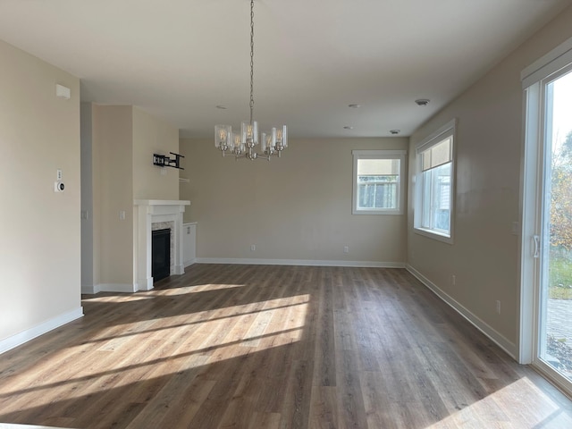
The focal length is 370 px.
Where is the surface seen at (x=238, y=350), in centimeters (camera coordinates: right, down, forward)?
(-41, 117, 319)

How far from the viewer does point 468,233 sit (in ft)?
13.7

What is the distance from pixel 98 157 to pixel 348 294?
13.1 ft

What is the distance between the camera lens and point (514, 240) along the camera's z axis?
3119 mm

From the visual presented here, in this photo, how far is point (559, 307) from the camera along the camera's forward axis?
2641mm

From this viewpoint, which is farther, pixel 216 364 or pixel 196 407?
pixel 216 364

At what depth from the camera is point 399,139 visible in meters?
7.49

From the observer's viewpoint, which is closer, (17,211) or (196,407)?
(196,407)

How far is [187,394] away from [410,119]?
16.6 ft

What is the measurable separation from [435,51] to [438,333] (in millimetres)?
2618

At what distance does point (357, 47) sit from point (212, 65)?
1.41 meters

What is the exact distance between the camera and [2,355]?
3049mm

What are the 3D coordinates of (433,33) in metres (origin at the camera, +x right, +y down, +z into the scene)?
(1.15, -1.42, 2.92)

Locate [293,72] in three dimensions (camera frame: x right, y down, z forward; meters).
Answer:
(0.08, -1.46, 3.83)

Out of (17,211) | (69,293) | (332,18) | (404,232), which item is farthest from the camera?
(404,232)

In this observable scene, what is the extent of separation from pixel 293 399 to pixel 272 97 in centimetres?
356

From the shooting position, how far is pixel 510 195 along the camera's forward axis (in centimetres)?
319

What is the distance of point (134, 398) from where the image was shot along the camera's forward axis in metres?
2.39

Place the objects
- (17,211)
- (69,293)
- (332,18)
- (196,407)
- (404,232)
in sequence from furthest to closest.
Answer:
(404,232), (69,293), (17,211), (332,18), (196,407)

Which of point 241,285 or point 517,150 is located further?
point 241,285

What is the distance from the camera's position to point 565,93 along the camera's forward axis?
2.59m

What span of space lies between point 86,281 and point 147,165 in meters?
1.87

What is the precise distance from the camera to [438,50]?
3236 millimetres
